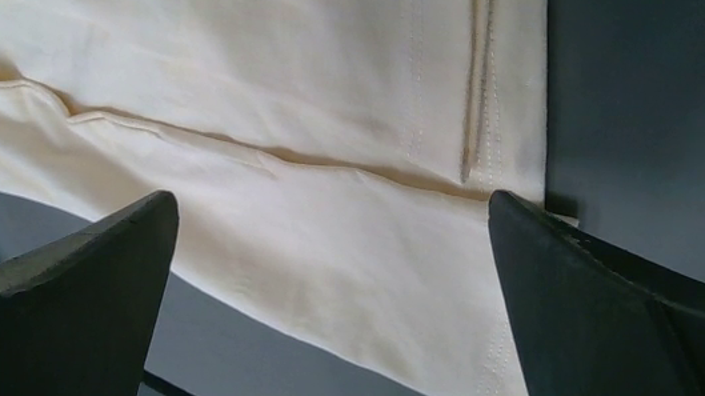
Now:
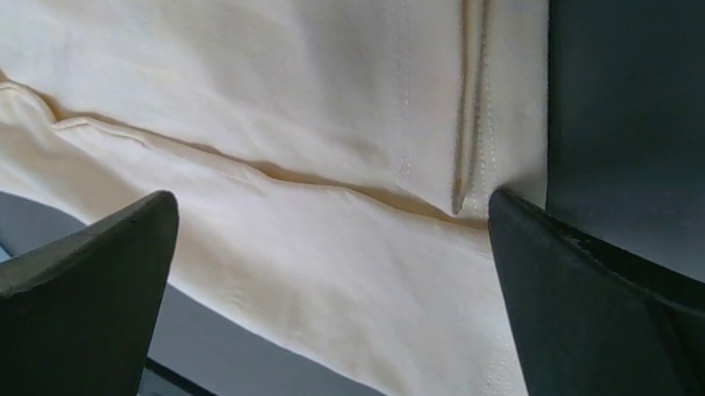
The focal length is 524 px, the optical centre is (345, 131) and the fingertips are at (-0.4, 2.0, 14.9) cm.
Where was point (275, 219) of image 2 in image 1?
[285, 204]
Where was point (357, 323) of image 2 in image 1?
[362, 306]
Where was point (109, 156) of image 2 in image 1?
[121, 150]
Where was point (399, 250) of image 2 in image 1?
[406, 227]
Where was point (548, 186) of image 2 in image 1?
[547, 156]
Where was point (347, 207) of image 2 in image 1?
[357, 187]
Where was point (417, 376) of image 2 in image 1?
[420, 356]
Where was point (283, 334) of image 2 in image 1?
[289, 321]
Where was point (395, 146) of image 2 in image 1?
[406, 122]
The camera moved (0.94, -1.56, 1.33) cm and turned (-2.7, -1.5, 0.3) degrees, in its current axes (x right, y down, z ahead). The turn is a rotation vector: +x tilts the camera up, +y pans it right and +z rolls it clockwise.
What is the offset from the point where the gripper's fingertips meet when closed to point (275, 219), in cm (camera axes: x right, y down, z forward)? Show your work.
In image 1: (285, 204)
Lens distortion: small
Corrected for the turn = (285, 204) rotated by (2.7, 1.5, -0.3) degrees = (299, 179)
Disparity in y = 179 - 219 = -40 px
Pixels from centre = 179 - 131 = 48 px
Depth = (focal length · move down - pixels from centre · move ahead) / disparity = (524 · (-1.56) - 48 · 1.33) / (-40) = (-817.44 - 63.84) / (-40) = -881.28 / (-40) = 22.0 cm
Right of the camera = (x - centre x) · depth / focal length = (275 - 345) · 22.0 / 524 = -2.9 cm
Down from the camera = (y - centre y) · depth / focal length = (219 - 131) · 22.0 / 524 = 3.7 cm
Offset = (right, down, depth) - fingertips = (-2.9, 3.7, 22.0) - (-0.4, 2.0, 14.9) = (-2.5, 1.7, 7.1) cm
Between the fingers? no
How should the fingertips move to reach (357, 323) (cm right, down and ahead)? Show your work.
In image 1: (362, 306)
Lens distortion: small
Corrected for the turn = (362, 306) rotated by (2.7, 1.5, -0.3) degrees = (376, 279)
Disparity in y = 279 - 323 = -44 px
Pixels from centre = 279 - 131 = 148 px
Depth = (focal length · move down - pixels from centre · move ahead) / disparity = (524 · (-1.56) - 148 · 1.33) / (-44) = (-817.44 - 196.84) / (-44) = -1014.28 / (-44) = 23.1 cm
Right of the camera = (x - centre x) · depth / focal length = (357 - 345) · 23.1 / 524 = 0.5 cm
Down from the camera = (y - centre y) · depth / focal length = (323 - 131) · 23.1 / 524 = 8.5 cm
Offset = (right, down, depth) - fingertips = (0.5, 8.5, 23.1) - (-0.4, 2.0, 14.9) = (0.9, 6.5, 8.2) cm
Between the fingers? no
